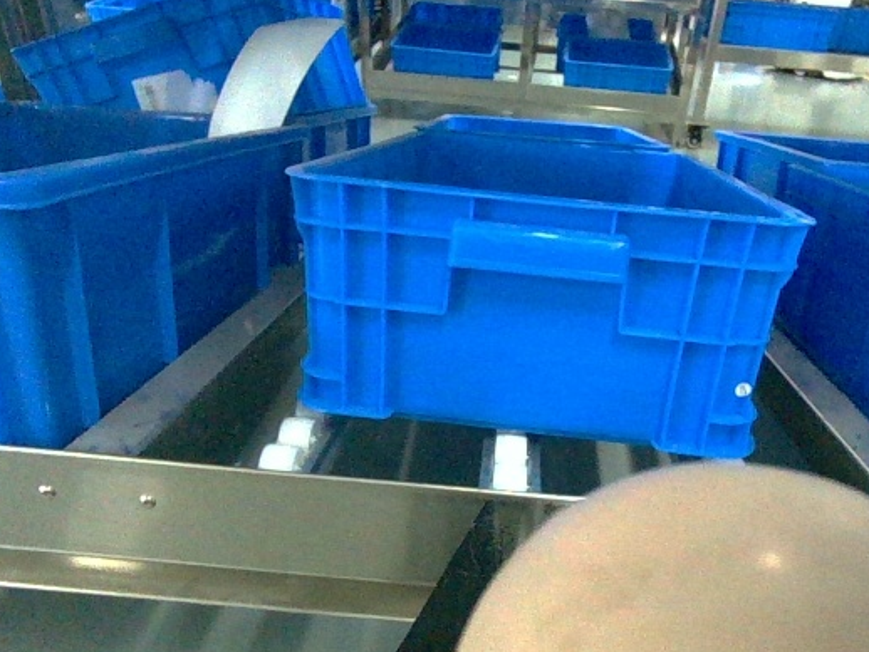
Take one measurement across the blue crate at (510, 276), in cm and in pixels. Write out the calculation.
Actual span ~ 28.8 cm
Opposite edges: (306, 253), (773, 307)
Span in the image = sqrt((773 - 306)**2 + (307 - 253)**2) = 470 px
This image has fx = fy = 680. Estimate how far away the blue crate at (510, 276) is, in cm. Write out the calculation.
Depth = focal length * actual span / span in the image = 680 * 28.8 / 470 = 41.7 cm
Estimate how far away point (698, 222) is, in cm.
38.8
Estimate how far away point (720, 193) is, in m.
0.55
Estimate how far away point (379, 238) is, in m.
0.40
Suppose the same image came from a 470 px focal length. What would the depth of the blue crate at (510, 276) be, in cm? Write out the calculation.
Depth = focal length * actual span / span in the image = 470 * 28.8 / 470 = 28.8 cm
